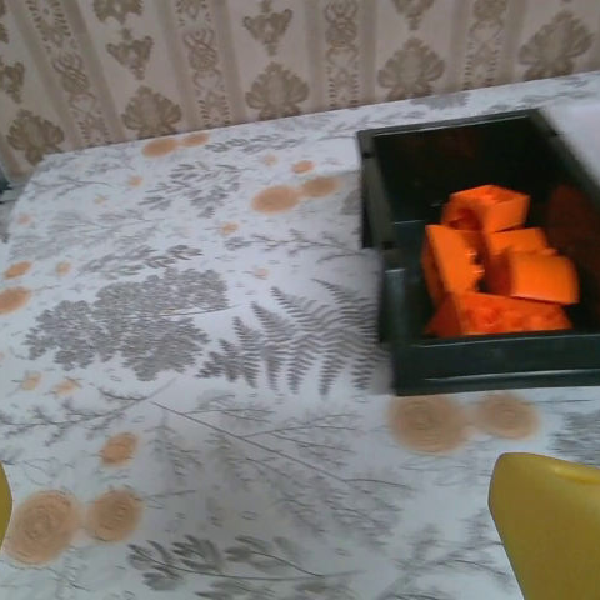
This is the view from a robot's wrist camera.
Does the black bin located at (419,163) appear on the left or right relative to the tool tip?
Right.
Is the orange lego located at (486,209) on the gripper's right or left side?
Right.
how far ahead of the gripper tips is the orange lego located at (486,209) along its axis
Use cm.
About 22.8 cm.
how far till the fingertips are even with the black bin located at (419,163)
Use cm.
About 27.9 cm.
